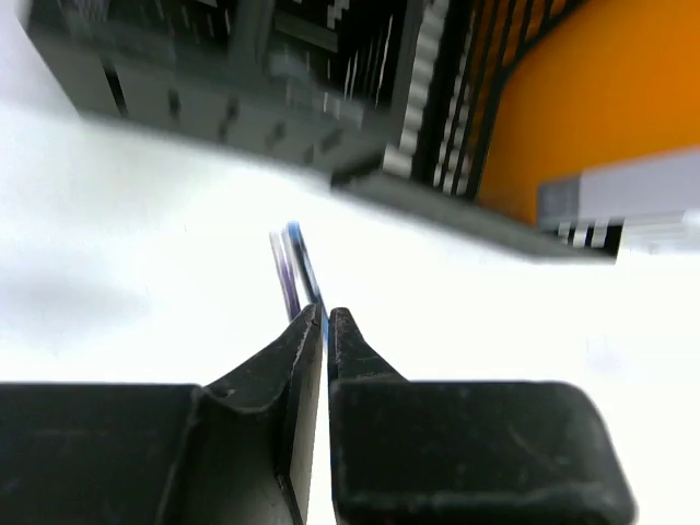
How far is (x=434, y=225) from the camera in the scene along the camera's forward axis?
1.344 ft

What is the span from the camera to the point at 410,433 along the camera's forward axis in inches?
1.26

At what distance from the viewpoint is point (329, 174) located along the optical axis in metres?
0.355

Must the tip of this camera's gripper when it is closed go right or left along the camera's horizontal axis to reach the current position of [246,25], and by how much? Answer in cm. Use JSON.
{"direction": "left", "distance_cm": 4.2}

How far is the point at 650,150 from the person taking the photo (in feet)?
0.834

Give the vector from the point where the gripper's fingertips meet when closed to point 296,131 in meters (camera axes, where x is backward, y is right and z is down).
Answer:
(-0.108, -0.022, -0.098)

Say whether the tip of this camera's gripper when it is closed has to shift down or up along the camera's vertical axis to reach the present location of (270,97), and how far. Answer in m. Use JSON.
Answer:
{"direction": "up", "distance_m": 0.103}

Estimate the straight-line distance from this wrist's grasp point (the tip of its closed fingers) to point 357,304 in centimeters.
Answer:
23.5

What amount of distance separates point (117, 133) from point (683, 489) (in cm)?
77.7

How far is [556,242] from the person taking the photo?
354mm

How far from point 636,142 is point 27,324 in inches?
16.31

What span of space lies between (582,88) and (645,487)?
1.709ft

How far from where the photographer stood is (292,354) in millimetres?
97

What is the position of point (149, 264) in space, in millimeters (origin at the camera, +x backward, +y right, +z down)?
(-319, -143, -2)

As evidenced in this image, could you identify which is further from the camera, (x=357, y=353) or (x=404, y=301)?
(x=404, y=301)

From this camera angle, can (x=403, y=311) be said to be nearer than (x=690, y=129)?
No

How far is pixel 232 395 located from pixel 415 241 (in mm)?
345

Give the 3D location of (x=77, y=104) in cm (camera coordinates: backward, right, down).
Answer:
(-28.0, -17.4, -10.7)

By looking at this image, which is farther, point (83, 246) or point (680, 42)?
point (83, 246)

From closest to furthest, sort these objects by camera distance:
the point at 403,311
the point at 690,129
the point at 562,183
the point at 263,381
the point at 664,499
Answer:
the point at 263,381 < the point at 690,129 < the point at 562,183 < the point at 403,311 < the point at 664,499

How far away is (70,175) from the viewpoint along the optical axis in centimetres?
29.7

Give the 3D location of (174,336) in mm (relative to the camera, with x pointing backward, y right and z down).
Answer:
(-327, -128, 53)

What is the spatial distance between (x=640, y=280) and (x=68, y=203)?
0.609m

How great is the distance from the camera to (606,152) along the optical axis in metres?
0.282

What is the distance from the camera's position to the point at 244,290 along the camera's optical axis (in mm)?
346

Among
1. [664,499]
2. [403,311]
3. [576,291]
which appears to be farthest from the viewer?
[664,499]

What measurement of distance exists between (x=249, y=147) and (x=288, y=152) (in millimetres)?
29
